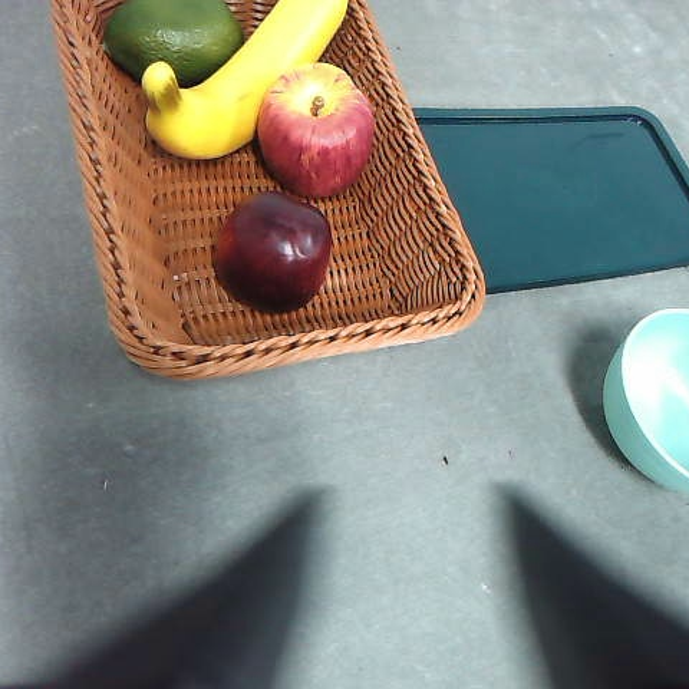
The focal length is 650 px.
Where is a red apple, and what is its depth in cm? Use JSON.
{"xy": [317, 115], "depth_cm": 37.4}
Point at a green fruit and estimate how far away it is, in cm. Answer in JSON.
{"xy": [193, 35], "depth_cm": 39.7}
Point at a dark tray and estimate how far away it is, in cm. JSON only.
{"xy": [569, 194], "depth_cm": 51.8}
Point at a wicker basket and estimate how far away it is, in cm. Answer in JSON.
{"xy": [404, 283], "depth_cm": 40.8}
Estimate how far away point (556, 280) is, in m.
0.467
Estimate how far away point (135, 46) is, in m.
0.392
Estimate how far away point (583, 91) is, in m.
0.589
